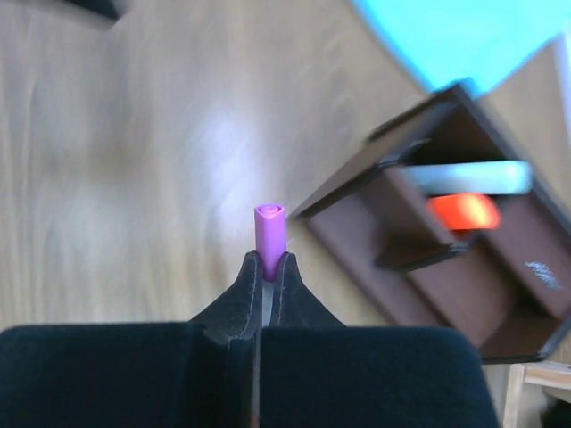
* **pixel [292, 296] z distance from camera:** 9.7 cm
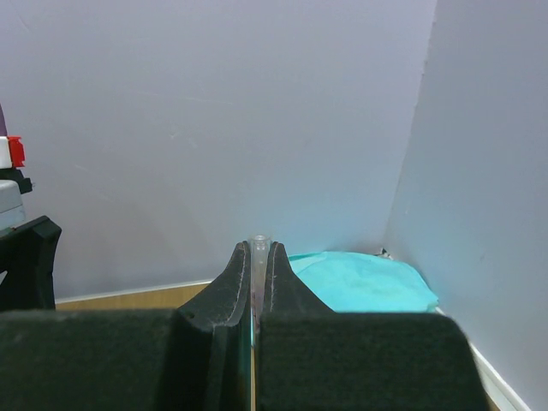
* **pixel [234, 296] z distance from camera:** 8.8 cm
